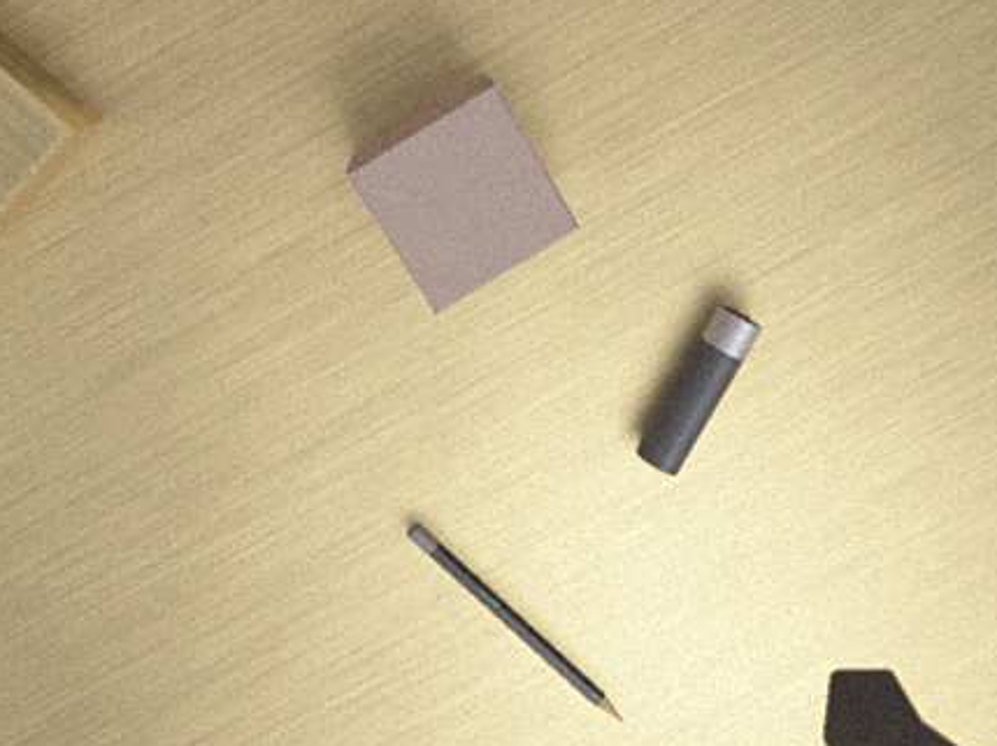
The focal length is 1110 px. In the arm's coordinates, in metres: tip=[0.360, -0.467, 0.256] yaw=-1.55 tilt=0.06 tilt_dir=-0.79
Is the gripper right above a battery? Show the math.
Battery: at (698, 389)
Going straight down, the gripper lands at: (395, 217)
Offset right in the image ≈ 0.111 m
Offset up in the image ≈ -0.070 m
Image right, in the arm's axes = (cos(yaw), sin(yaw)) = (cos(-1.55), sin(-1.55)) = (0.021, -1.000)
Image up, in the arm's axes = (-sin(yaw), cos(yaw)) = (1.000, 0.021)
Move = offset right × image right + offset up × image up = 0.111 × (0.021, -1.000) + (-0.070) × (1.000, 0.021) = (-0.068, -0.112) m
Target = tip + move = (0.360, -0.467) + (-0.068, -0.112) = (0.292, -0.579) m
Length of the move = √((-0.068)² + (-0.112)²) = 0.131 m
Lined up (within 0.02 m)? 0.131 ≥ 0.02, so no
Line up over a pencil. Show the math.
Pencil: at (510, 617)
Going straight down, the gripper lands at: (395, 217)
Offset right in the image ≈ 0.044 m
Offset up in the image ≈ -0.167 m
Image right, in the arm's axes = (cos(yaw), sin(yaw)) = (cos(-1.55), sin(-1.55)) = (0.021, -1.000)
Image up, in the arm's axes = (-sin(yaw), cos(yaw)) = (1.000, 0.021)
Move = offset right × image right + offset up × image up = 0.044 × (0.021, -1.000) + (-0.167) × (1.000, 0.021) = (-0.166, -0.048) m
Target = tip + move = (0.360, -0.467) + (-0.166, -0.048) = (0.194, -0.515) m
Length of the move = √((-0.166)² + (-0.048)²) = 0.173 m
Lined up before moving (within 0.02 m)? 0.173 ≥ 0.02, so no
